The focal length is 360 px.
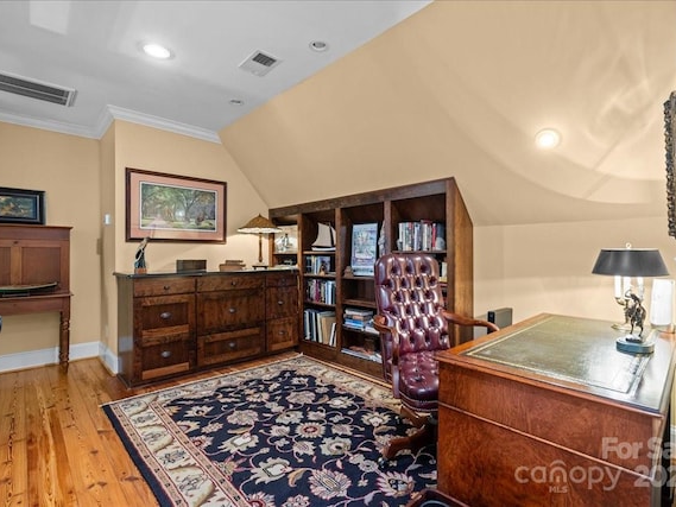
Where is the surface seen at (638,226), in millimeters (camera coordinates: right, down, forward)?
(1883, -171, 2211)

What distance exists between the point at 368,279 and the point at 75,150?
3.37 metres

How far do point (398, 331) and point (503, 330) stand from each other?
1.96 ft

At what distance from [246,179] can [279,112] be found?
1.30 m

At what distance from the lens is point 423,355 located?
2238 millimetres

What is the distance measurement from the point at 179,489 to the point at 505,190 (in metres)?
2.64

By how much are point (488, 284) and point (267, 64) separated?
2372mm

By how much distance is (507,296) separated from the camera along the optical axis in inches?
112

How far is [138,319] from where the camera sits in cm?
303

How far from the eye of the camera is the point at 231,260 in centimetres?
402

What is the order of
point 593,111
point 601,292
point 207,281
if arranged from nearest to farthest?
point 593,111, point 601,292, point 207,281

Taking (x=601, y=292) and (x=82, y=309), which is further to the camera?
(x=82, y=309)

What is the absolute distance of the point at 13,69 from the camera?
105 inches

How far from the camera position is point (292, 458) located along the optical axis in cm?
198

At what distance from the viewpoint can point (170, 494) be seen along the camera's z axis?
1.71 m

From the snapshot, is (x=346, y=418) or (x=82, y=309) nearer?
(x=346, y=418)

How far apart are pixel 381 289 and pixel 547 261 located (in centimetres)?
134

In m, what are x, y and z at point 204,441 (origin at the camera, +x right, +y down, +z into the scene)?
(-0.80, 1.13, 2.18)

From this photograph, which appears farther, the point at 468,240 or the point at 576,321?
the point at 468,240

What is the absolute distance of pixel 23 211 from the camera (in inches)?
139

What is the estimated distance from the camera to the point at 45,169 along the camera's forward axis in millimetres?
3666

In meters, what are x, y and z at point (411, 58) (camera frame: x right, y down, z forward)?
(0.45, -1.19, 2.18)

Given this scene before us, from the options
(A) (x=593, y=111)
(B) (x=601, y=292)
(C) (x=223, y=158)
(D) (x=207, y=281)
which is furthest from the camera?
(C) (x=223, y=158)
